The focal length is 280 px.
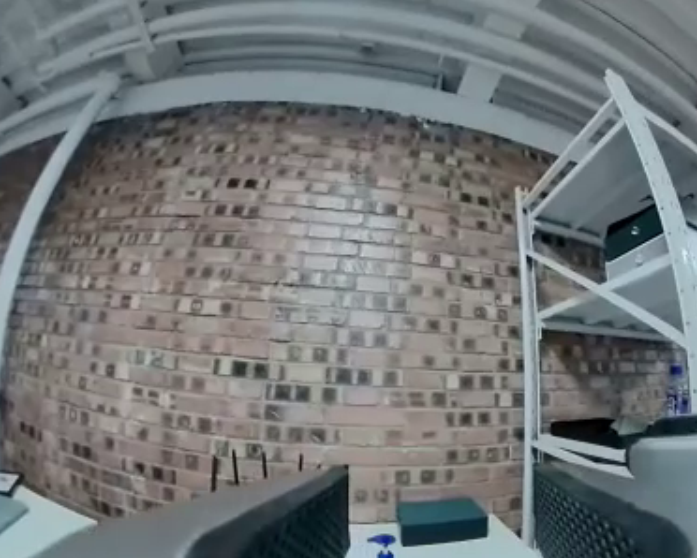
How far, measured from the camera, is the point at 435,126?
3.975 ft

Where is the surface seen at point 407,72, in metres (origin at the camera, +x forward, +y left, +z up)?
(1.617, -0.276, 1.310)

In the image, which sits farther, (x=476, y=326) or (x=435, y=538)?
(x=476, y=326)

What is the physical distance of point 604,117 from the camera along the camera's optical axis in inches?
21.06

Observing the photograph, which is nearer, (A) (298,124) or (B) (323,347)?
(B) (323,347)

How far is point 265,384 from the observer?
2.774 ft

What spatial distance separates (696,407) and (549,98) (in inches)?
80.81

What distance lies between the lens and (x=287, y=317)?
0.92 metres

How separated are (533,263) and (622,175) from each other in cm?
43.9

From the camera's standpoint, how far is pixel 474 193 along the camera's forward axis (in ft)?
3.50

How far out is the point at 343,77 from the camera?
52.91 inches

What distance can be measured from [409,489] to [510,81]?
222.4 centimetres

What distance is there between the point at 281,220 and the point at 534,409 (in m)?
1.07

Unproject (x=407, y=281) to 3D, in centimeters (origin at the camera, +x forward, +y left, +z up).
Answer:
(93.7, -19.3, -0.7)

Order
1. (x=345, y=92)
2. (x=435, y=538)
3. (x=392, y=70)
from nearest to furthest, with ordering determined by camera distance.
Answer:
(x=435, y=538)
(x=345, y=92)
(x=392, y=70)

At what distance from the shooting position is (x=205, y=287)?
3.212ft

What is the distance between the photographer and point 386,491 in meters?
0.69

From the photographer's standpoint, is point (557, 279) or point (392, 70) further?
point (392, 70)

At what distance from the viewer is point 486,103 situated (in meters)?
1.28

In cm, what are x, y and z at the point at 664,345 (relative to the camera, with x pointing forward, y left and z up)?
(74.1, -142.2, -25.5)

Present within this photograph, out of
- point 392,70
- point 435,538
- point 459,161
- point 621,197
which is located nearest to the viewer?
point 435,538

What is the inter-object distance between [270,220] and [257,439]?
0.72 m

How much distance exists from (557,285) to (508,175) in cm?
54.8
